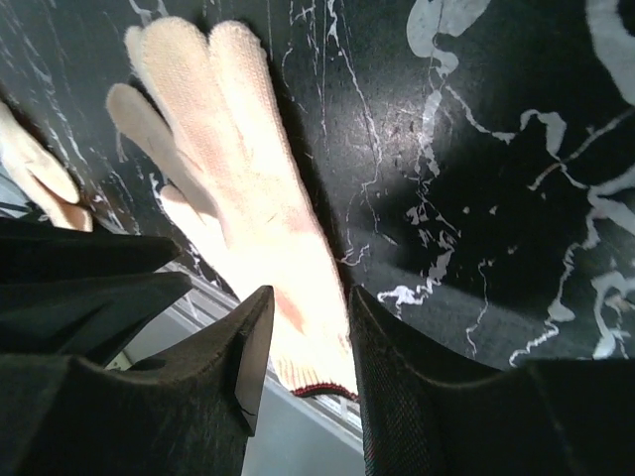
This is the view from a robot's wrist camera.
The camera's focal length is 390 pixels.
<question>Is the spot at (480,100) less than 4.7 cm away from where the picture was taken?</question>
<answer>no</answer>
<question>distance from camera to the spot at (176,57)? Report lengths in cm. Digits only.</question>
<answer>15.5</answer>
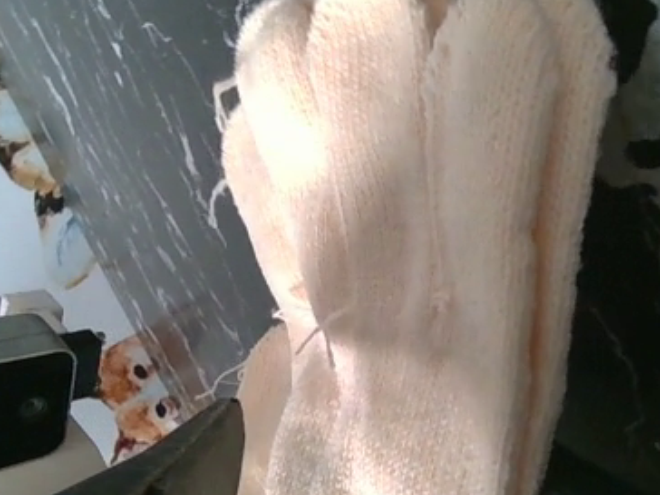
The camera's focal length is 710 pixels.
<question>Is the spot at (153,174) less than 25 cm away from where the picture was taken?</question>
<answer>no</answer>
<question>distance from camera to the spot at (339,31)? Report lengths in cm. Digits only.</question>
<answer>10.5</answer>
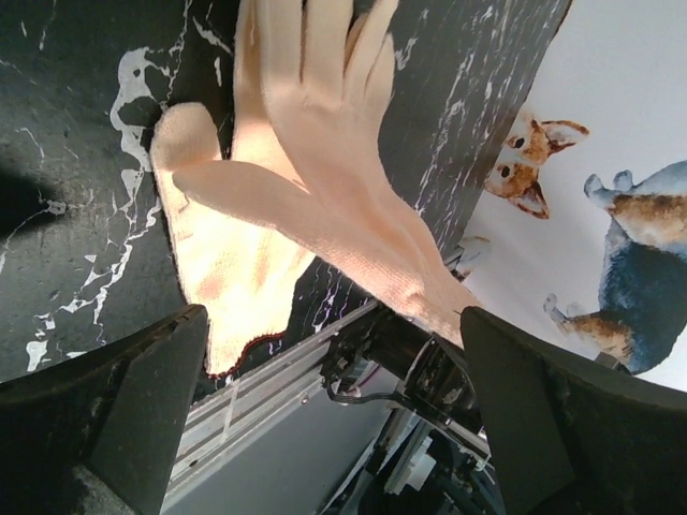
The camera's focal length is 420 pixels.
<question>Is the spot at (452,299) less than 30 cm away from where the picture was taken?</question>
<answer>yes</answer>
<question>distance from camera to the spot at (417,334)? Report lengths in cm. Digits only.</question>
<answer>46.9</answer>
